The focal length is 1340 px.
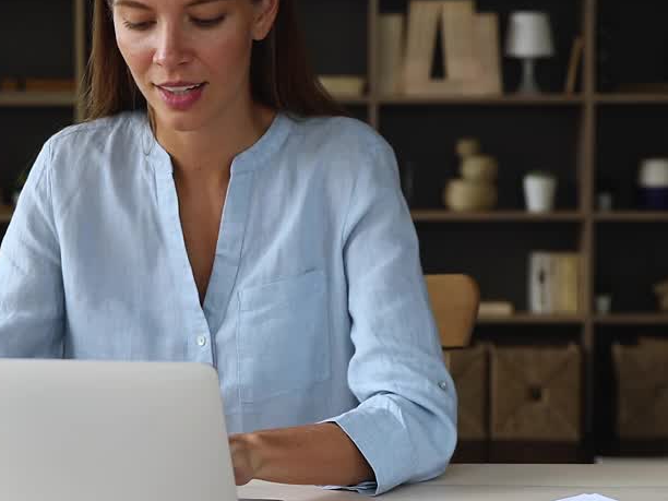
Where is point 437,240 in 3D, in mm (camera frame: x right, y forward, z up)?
(381, 5011, 37)

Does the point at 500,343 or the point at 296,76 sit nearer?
the point at 296,76

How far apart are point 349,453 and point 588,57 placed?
11.8ft

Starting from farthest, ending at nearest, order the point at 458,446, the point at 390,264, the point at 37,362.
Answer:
the point at 458,446, the point at 390,264, the point at 37,362

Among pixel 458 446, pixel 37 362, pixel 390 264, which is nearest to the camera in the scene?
pixel 37 362

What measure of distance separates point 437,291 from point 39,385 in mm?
1008

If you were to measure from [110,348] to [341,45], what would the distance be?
11.2 feet

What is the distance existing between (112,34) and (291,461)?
0.69m

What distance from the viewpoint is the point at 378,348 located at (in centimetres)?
150

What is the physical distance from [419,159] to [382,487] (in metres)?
3.72

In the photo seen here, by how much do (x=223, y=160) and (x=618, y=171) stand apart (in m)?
3.49

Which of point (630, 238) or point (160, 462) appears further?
point (630, 238)

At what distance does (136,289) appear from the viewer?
1.68 meters

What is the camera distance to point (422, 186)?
5006 millimetres

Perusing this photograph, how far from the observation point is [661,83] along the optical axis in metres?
4.90

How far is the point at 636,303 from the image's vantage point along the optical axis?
16.6ft

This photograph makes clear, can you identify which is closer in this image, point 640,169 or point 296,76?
point 296,76

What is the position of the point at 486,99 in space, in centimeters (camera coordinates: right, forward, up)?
(53, 471, 53)

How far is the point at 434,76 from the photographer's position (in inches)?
194

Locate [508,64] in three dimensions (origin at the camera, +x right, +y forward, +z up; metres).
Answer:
(0.64, 4.97, 0.68)

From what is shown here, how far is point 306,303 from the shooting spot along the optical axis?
167cm

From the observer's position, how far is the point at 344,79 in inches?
186

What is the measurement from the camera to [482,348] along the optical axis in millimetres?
4662
